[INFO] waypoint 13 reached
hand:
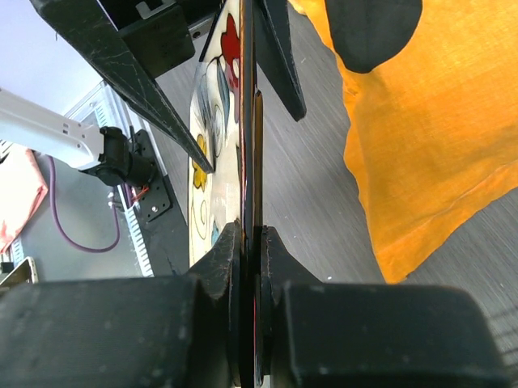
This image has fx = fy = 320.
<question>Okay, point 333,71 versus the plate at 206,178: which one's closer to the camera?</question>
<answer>plate at 206,178</answer>
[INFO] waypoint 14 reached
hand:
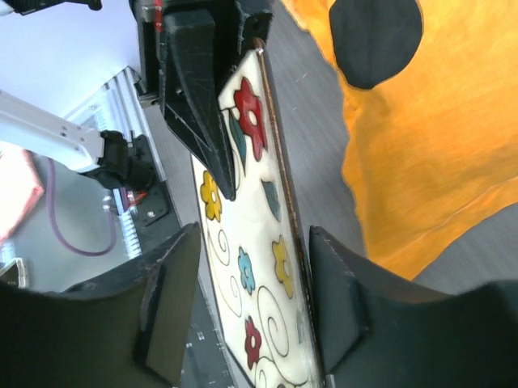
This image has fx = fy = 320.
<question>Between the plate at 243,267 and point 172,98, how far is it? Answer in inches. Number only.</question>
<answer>5.2</answer>
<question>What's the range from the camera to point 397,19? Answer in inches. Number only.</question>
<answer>14.3</answer>
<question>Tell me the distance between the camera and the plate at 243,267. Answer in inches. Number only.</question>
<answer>9.6</answer>
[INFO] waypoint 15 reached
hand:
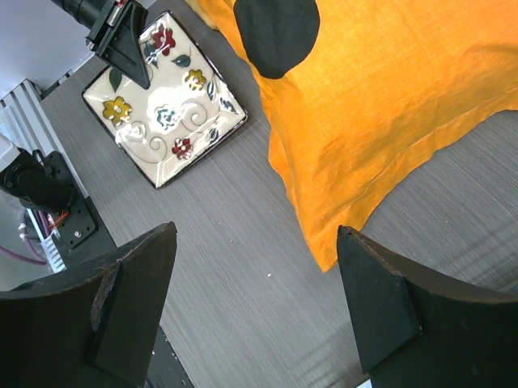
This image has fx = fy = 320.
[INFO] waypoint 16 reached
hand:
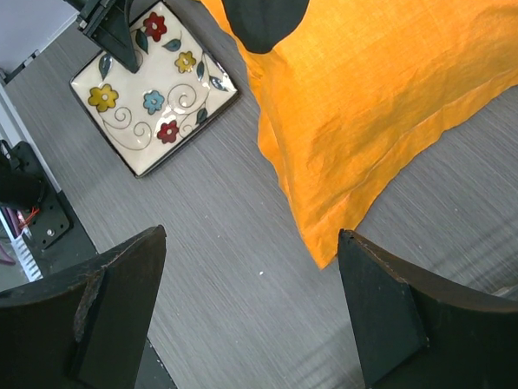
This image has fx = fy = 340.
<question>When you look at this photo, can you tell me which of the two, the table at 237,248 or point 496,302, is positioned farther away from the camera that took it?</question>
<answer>table at 237,248</answer>
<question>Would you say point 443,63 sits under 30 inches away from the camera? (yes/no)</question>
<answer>yes</answer>
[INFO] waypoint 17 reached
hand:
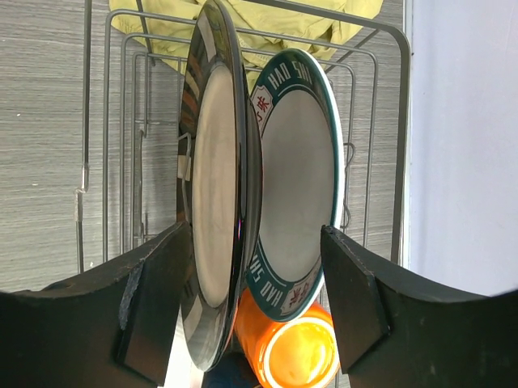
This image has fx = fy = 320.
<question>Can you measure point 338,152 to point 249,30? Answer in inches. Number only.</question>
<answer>7.5</answer>
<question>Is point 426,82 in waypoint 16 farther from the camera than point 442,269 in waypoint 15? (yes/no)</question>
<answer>no</answer>
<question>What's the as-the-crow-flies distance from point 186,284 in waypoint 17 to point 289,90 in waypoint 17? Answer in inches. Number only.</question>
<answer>6.6</answer>
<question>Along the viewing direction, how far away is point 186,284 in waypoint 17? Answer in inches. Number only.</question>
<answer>10.0</answer>
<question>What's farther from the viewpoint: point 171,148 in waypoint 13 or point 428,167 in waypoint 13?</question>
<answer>point 171,148 in waypoint 13</answer>
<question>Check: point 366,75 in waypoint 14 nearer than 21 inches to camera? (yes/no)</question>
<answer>yes</answer>
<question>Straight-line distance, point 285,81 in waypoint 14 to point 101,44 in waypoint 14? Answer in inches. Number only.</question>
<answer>17.3</answer>
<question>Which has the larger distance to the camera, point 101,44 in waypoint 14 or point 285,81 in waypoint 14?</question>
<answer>point 101,44 in waypoint 14</answer>
